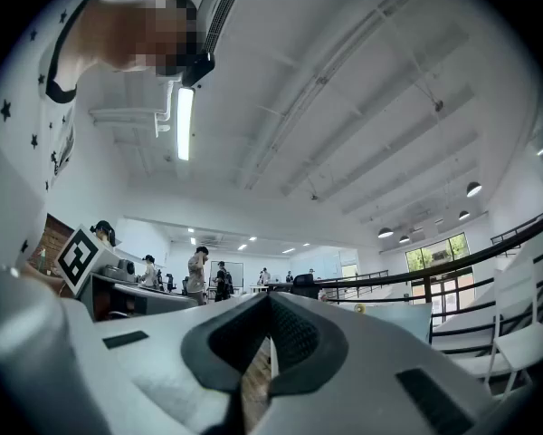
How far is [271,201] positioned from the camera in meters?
3.789

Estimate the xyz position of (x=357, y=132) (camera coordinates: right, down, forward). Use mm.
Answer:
(1597, -1601, 2092)

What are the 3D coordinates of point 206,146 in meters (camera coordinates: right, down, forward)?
(-1.259, -1.397, 2.362)

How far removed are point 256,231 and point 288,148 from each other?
6.695ft

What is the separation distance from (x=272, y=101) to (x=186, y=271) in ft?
22.730

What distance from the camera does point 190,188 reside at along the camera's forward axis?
2.934 metres

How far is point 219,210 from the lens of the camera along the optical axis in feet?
10.095

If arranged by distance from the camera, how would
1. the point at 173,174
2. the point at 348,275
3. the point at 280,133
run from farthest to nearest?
the point at 348,275 > the point at 173,174 > the point at 280,133

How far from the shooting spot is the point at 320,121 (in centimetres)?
212.6

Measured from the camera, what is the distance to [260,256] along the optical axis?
5.948 m

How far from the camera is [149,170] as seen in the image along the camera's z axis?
2.467 meters

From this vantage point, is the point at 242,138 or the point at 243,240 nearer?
the point at 242,138

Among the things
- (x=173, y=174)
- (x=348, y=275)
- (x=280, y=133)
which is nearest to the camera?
(x=280, y=133)

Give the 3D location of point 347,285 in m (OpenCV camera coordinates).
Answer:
(0.873, 0.763, 1.333)

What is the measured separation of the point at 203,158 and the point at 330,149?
2.691 m

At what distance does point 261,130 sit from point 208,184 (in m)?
1.844

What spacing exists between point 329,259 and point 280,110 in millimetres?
5560

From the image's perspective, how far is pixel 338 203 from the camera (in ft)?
15.298

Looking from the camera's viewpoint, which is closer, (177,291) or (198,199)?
(198,199)

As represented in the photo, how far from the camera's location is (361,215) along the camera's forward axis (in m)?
5.000

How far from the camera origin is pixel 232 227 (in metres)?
3.085

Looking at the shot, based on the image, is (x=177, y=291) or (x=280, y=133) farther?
(x=177, y=291)

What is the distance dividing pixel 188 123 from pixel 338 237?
505.4cm
